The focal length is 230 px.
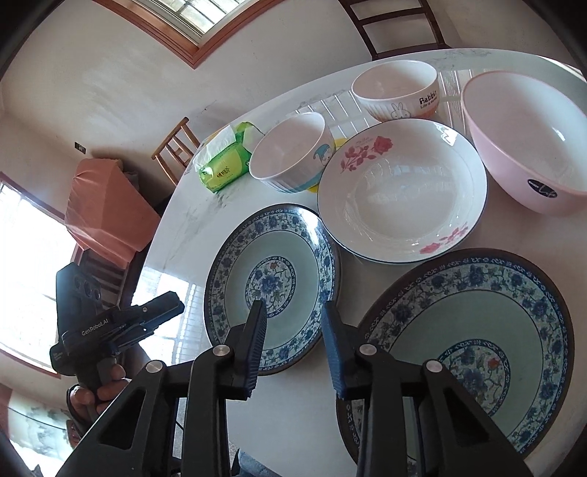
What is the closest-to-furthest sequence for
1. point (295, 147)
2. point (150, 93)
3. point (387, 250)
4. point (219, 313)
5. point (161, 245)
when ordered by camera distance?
point (387, 250)
point (219, 313)
point (295, 147)
point (161, 245)
point (150, 93)

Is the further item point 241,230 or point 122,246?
point 122,246

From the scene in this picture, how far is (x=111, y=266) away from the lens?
2028 mm

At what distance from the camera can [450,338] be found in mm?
129

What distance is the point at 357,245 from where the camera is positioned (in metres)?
0.187

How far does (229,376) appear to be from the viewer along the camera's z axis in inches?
2.68

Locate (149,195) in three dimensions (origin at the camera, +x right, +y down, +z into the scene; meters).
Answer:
(-1.787, -0.672, 2.368)

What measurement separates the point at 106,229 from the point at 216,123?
1.424 meters

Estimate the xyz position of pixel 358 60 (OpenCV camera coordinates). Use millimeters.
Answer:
(298, -847, 717)

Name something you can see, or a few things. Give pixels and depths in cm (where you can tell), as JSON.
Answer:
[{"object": "large pink bowl", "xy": [528, 143]}, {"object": "rabbit bowl", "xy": [396, 91], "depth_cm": 23.5}]

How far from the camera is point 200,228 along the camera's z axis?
0.432 m

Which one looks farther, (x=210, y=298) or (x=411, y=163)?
(x=210, y=298)

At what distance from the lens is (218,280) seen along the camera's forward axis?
0.300m

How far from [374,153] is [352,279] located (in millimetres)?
149

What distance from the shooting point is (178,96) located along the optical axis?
1.051 meters

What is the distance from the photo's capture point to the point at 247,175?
1.316 ft

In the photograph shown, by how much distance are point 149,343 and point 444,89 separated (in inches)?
28.84

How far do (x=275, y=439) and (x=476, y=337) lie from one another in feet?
0.697
